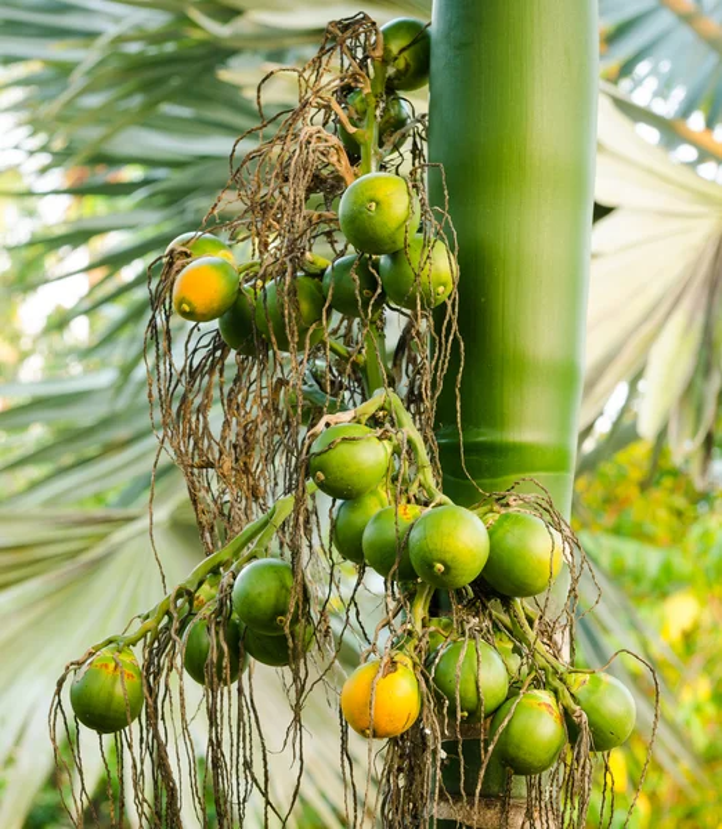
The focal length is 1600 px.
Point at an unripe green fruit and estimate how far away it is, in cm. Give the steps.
Pixel: (108, 690)
Endpoints: (96, 730), (121, 648)
Size in the image = √((121 − 96)² + (730 − 648)²) = 86 px
True size ≈ 4.7 cm
Distance = focal length × true size / size in the image = 1600 × 4.7 / 86 = 87.4 cm
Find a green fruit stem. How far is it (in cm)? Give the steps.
Pixel: (205, 569)
Endpoints: (83, 661), (316, 487)
Size in the image = √((316 − 83)² + (661 − 487)²) = 291 px
True size ≈ 16.5 cm
Distance = focal length × true size / size in the image = 1600 × 16.5 / 291 = 90.7 cm
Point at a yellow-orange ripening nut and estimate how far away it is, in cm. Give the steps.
Pixel: (382, 698)
Endpoints: (357, 731), (410, 662)
Size in the image = √((410 − 357)² + (731 − 662)²) = 87 px
True size ≈ 4.4 cm
Distance = focal length × true size / size in the image = 1600 × 4.4 / 87 = 80.9 cm
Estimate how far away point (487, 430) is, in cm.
94.4
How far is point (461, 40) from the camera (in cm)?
96.2
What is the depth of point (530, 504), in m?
0.909
